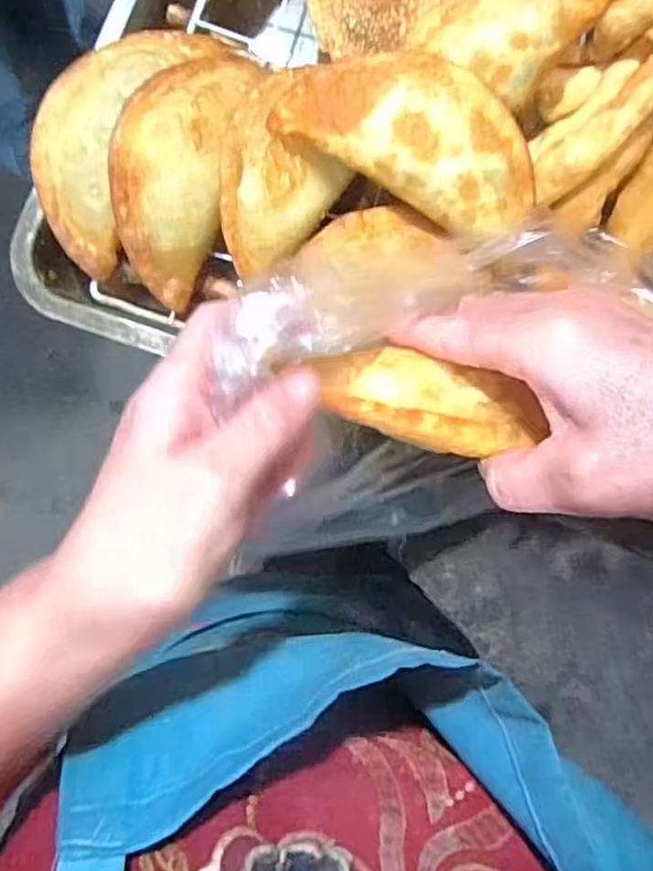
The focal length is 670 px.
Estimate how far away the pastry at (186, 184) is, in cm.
35.1
